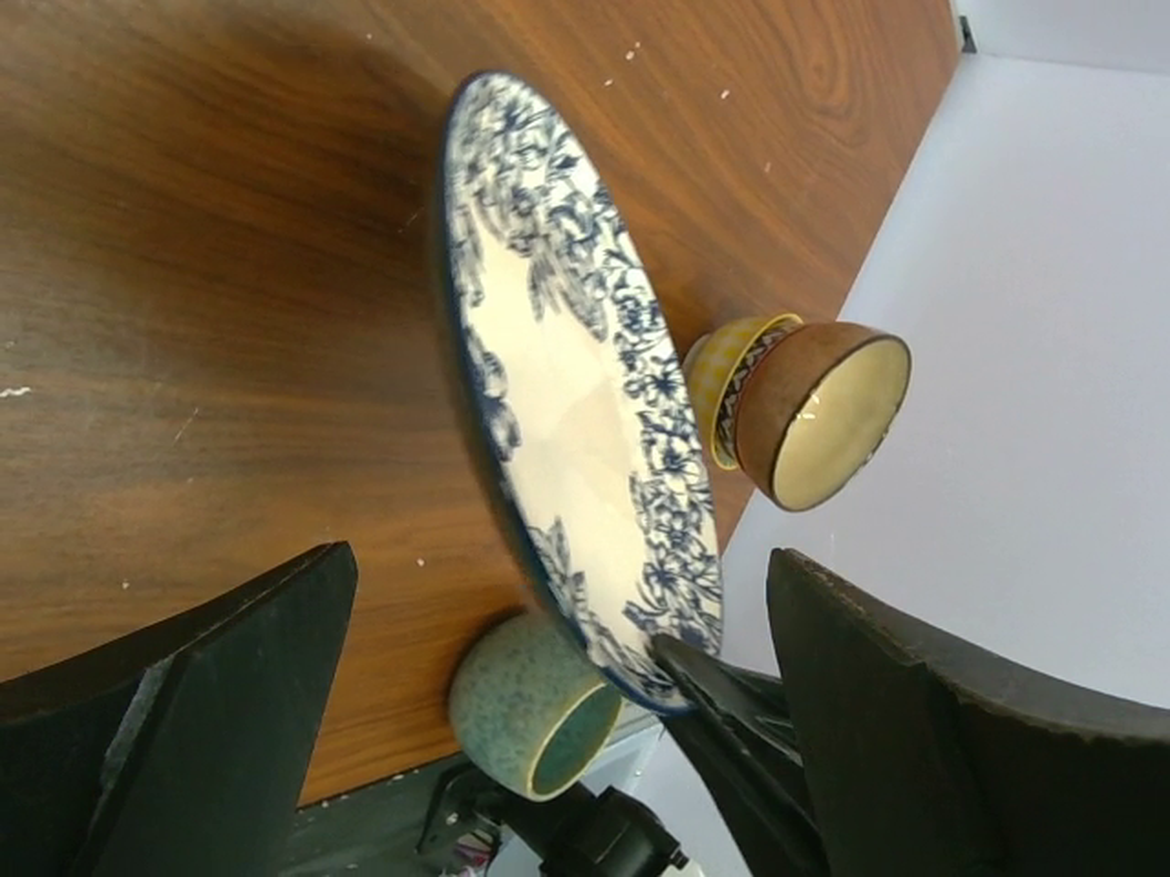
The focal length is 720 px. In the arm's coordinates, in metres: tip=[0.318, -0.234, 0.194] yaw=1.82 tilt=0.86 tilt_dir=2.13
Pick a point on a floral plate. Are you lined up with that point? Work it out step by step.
Floral plate: at (587, 437)
Going straight down, the gripper lands at: (519, 537)
Gap right in the image: about 0.081 m
Gap up in the image: about -0.039 m (as if seen from straight overhead; perspective puts the point's pixel above the landing spot)
Image right, in the arm's axes = (cos(yaw), sin(yaw)) = (cos(1.82), sin(1.82)) = (-0.247, 0.969)
Image up, in the arm's axes = (-sin(yaw), cos(yaw)) = (-0.969, -0.247)
Move = gap right * image right + gap up * image up = 0.081 * (-0.247, 0.969) + (-0.039) * (-0.969, -0.247) = (0.018, 0.088) m
New position = tip + move = (0.318, -0.234) + (0.018, 0.088) = (0.336, -0.146) m
Length of the move = sqrt(0.018^2 + 0.088^2) = 0.090 m
Lined up (within 0.02 m)? 0.090 >= 0.02, so no
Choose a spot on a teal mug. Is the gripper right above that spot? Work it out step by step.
Teal mug: at (534, 711)
Going straight down, the gripper lands at: (519, 537)
Gap right in the image: about 0.094 m
Gap up in the image: about -0.267 m
Image right, in the arm's axes = (cos(yaw), sin(yaw)) = (cos(1.82), sin(1.82)) = (-0.247, 0.969)
Image up, in the arm's axes = (-sin(yaw), cos(yaw)) = (-0.969, -0.247)
Move = gap right * image right + gap up * image up = 0.094 * (-0.247, 0.969) + (-0.267) * (-0.969, -0.247) = (0.236, 0.157) m
New position = tip + move = (0.318, -0.234) + (0.236, 0.157) = (0.554, -0.077) m
Length of the move = sqrt(0.236^2 + 0.157^2) = 0.283 m
Lined up (within 0.02 m)? 0.283 >= 0.02, so no
